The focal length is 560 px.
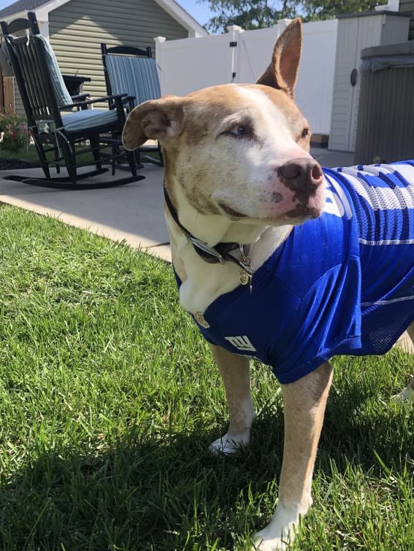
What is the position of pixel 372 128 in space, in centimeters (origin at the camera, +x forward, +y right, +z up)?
(487, 146, 130)

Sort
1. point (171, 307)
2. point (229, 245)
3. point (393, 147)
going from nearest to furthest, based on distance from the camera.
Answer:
1. point (229, 245)
2. point (171, 307)
3. point (393, 147)

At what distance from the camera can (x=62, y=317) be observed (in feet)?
9.68

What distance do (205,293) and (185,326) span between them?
124cm

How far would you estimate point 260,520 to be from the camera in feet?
5.68

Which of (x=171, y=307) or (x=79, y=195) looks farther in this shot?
(x=79, y=195)

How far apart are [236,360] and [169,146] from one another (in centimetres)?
78

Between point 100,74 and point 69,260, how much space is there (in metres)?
15.4

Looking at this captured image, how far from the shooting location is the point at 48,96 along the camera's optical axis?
21.1 ft

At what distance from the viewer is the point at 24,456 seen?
6.41 feet

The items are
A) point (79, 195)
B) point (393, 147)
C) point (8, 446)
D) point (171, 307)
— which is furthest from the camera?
point (79, 195)

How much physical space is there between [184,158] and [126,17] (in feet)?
59.9

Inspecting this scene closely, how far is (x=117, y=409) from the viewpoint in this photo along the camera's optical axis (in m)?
2.19

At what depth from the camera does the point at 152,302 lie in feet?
10.2

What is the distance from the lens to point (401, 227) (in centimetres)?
171

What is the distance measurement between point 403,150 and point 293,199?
3686 millimetres

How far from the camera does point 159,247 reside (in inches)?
165

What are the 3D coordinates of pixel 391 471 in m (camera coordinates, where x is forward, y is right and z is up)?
(1.86, 0.61, -0.65)

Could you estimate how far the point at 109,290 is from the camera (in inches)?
131

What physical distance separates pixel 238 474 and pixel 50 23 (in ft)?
57.2

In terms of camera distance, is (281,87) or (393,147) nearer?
(281,87)

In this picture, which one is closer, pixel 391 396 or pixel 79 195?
pixel 391 396

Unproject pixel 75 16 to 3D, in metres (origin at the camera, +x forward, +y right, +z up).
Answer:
(16.94, -4.01, 7.90)
